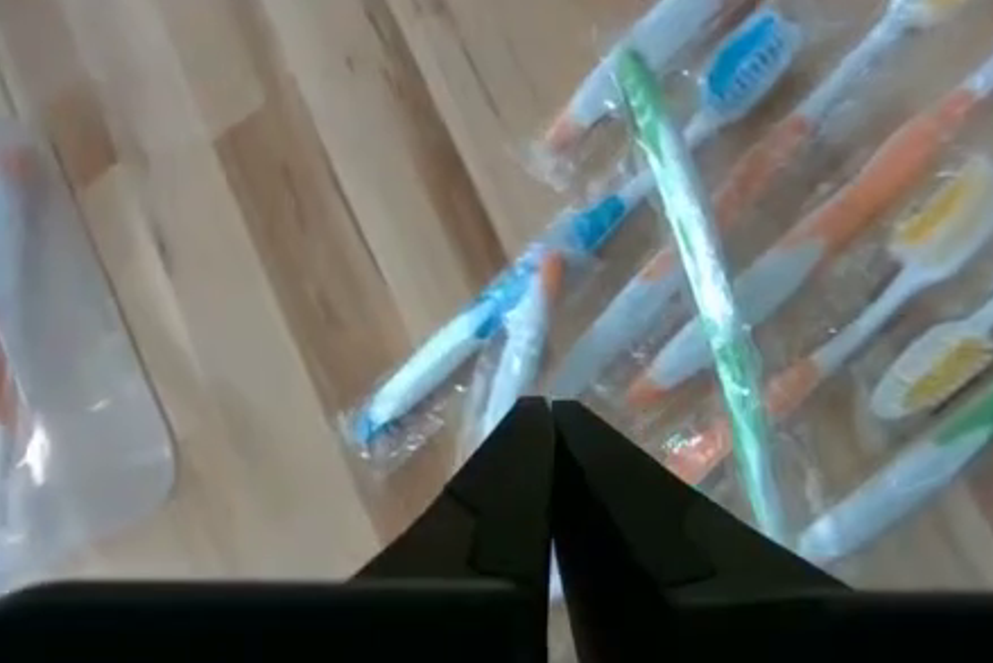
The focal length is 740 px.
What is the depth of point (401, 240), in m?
0.251
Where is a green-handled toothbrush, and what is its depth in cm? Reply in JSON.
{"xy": [928, 462], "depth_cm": 18.9}
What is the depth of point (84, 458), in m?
0.310
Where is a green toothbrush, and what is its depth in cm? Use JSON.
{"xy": [663, 145], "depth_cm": 20.9}
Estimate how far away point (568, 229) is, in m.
0.227
